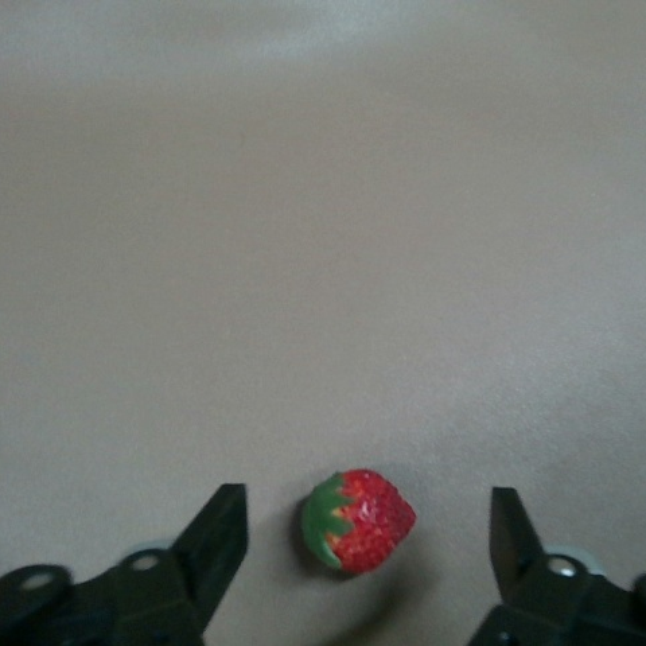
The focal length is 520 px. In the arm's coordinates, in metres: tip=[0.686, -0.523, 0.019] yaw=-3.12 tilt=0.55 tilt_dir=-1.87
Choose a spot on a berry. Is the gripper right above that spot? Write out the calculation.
Berry: pixel (358, 520)
Going straight down, the gripper lands at: (368, 526)
Gap right in the image ~ -0.003 m
Gap up in the image ~ 0.002 m
Image right, in the arm's axes = (cos(yaw), sin(yaw)) = (cos(-3.12), sin(-3.12)) = (-1.000, -0.022)
Image up, in the arm's axes = (-sin(yaw), cos(yaw)) = (0.022, -1.000)
Move = gap right * image right + gap up * image up = -0.003 * (-1.000, -0.022) + 0.002 * (0.022, -1.000) = (0.003, -0.002) m
New position = tip + move = (0.686, -0.523) + (0.003, -0.002) = (0.689, -0.525) m
Length of the move = sqrt(0.003**2 + (-0.002)**2) = 0.004 m
Lined up (within 0.02 m)? 0.004 < 0.02, so yes
